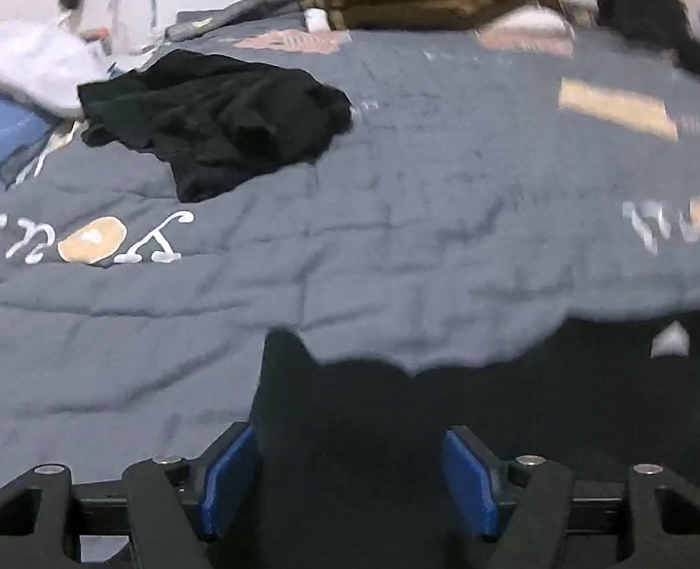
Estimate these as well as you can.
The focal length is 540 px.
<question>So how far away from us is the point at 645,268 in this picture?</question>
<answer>0.364 m</answer>
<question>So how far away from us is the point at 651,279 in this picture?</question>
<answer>0.351 m</answer>
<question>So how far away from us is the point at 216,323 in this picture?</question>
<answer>0.318 m</answer>
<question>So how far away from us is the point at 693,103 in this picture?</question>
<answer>0.803 m</answer>
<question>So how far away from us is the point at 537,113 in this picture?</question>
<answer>0.674 m</answer>
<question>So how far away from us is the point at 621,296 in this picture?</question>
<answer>0.337 m</answer>
